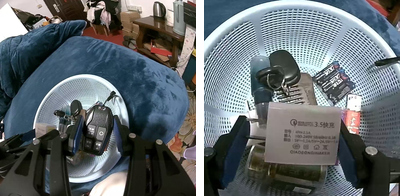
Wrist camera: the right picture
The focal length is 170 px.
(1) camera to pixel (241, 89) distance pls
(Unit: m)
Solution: The distance from the camera to pixel (241, 89) is 0.203 m.
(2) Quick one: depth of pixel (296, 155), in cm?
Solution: Measured from the camera, pixel (296, 155) is 9.3 cm away.
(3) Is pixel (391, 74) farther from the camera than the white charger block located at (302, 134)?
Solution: yes
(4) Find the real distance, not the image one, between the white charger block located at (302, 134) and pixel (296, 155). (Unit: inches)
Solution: The actual distance between the white charger block located at (302, 134) and pixel (296, 155) is close to 0.5 in.
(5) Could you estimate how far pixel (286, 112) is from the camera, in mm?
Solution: Pixel (286, 112) is at a depth of 95 mm.
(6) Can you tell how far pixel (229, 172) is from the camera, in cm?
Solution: Pixel (229, 172) lies at roughly 7.2 cm from the camera.
